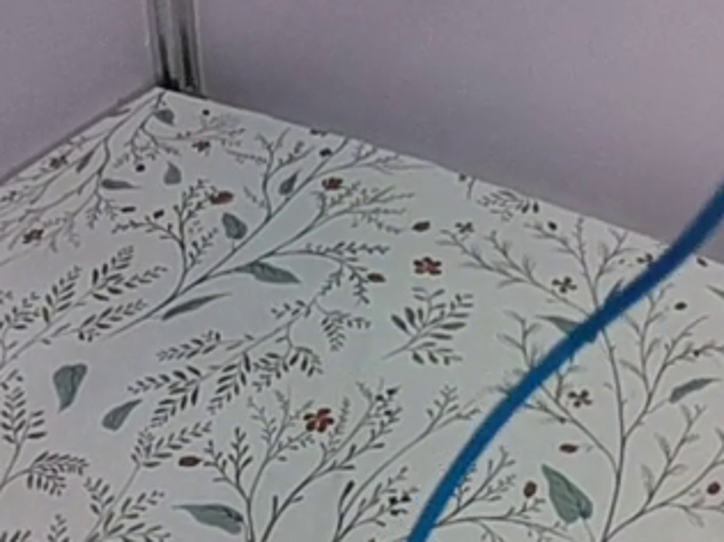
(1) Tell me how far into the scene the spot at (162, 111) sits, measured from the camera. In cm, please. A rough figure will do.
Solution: 61
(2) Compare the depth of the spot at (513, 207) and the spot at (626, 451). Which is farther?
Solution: spot at (513, 207)
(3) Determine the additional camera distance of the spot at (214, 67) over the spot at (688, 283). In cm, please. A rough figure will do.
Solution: 24
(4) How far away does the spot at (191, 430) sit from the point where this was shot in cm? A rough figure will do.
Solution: 36
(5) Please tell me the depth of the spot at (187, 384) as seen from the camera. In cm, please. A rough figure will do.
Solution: 38
